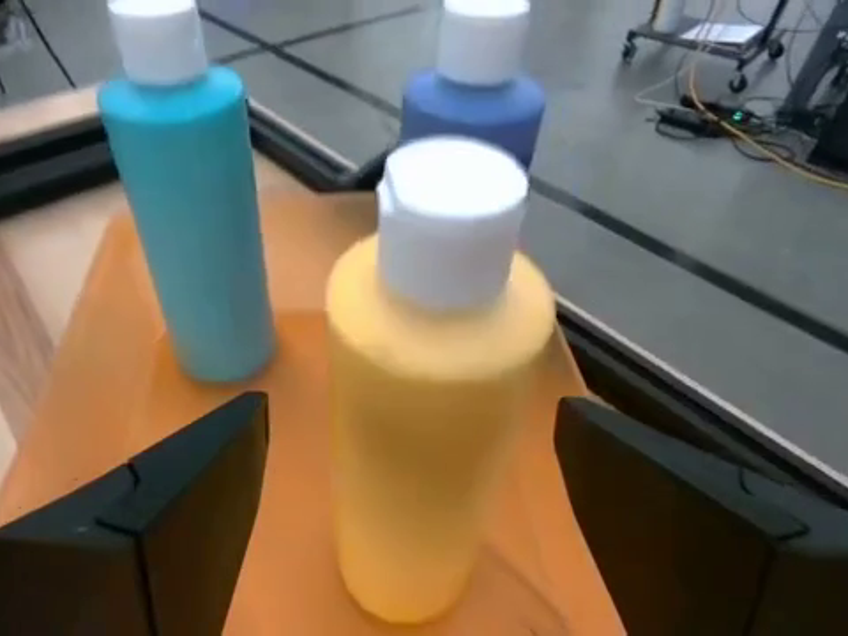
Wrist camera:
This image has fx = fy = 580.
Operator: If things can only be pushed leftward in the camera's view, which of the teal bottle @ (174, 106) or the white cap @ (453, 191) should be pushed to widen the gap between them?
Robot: The teal bottle
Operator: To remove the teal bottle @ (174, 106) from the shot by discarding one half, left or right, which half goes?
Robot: Left
